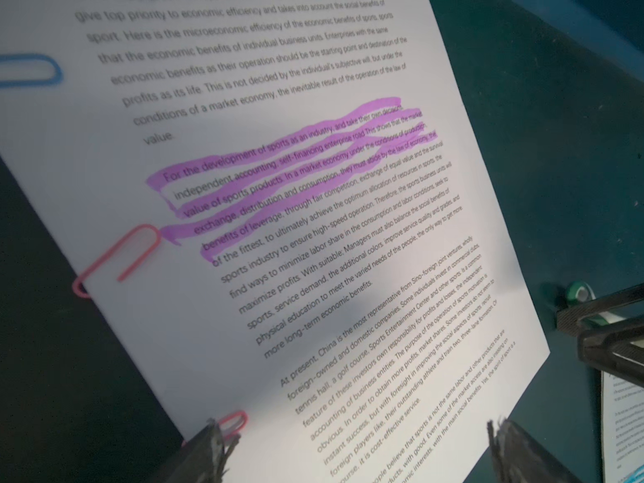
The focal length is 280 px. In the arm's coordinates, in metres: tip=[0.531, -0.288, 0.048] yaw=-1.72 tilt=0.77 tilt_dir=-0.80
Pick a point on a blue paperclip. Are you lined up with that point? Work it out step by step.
Blue paperclip: pixel (57, 71)
Going straight down, the gripper lands at: (320, 399)
Gap right in the picture ≈ -0.092 m
Gap up in the picture ≈ 0.110 m
Picture right, in the arm's axes = (cos(yaw), sin(yaw)) = (cos(-1.72), sin(-1.72)) = (-0.149, -0.989)
Picture up, in the arm's axes = (-sin(yaw), cos(yaw)) = (0.989, -0.149)
Move = gap right · picture right + gap up · picture up = -0.092 · (-0.149, -0.989) + 0.110 · (0.989, -0.149) = (0.122, 0.075) m
Goal = tip + move = (0.531, -0.288) + (0.122, 0.075) = (0.653, -0.213) m
Length of the move = √(0.122² + 0.075²) = 0.143 m
Lined up (within 0.02 m)? 0.143 ≥ 0.02, so no
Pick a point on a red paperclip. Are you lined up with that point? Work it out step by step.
Red paperclip: pixel (98, 262)
Going straight down, the gripper lands at: (320, 399)
Gap right in the picture ≈ -0.079 m
Gap up in the picture ≈ 0.053 m
Picture right, in the arm's axes = (cos(yaw), sin(yaw)) = (cos(-1.72), sin(-1.72)) = (-0.149, -0.989)
Picture up, in the arm's axes = (-sin(yaw), cos(yaw)) = (0.989, -0.149)
Move = gap right · picture right + gap up · picture up = -0.079 · (-0.149, -0.989) + 0.053 · (0.989, -0.149) = (0.064, 0.070) m
Goal = tip + move = (0.531, -0.288) + (0.064, 0.070) = (0.595, -0.218) m
Length of the move = √(0.064² + 0.070²) = 0.095 m
Lined up (within 0.02 m)? 0.095 ≥ 0.02, so no
